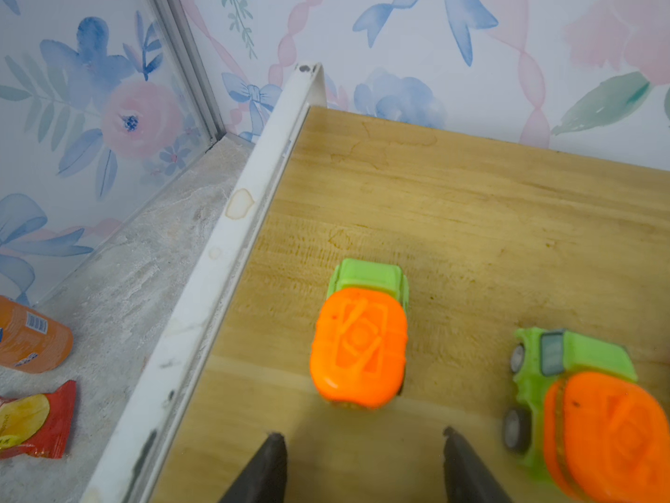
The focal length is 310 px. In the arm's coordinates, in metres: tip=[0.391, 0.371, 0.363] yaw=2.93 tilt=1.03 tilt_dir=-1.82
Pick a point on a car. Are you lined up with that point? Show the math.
Car: at (358, 346)
Spot straight below the gripper: (359, 453)
Gap right in the image ≈ -0.001 m
Gap up in the image ≈ 0.021 m
Image right, in the arm's axes = (cos(yaw), sin(yaw)) = (cos(2.93), sin(2.93)) = (-0.978, 0.210)
Image up, in the arm's axes = (-sin(yaw), cos(yaw)) = (-0.210, -0.978)
Move = gap right × image right + gap up × image up = -0.001 × (-0.978, 0.210) + 0.021 × (-0.210, -0.978) = (-0.003, -0.021) m
Goal = tip + move = (0.391, 0.371) + (-0.003, -0.021) = (0.388, 0.350) m
Length of the move = √((-0.003)² + (-0.021)²) = 0.021 m
Lined up (within 0.02 m)? 0.021 ≥ 0.02, so no
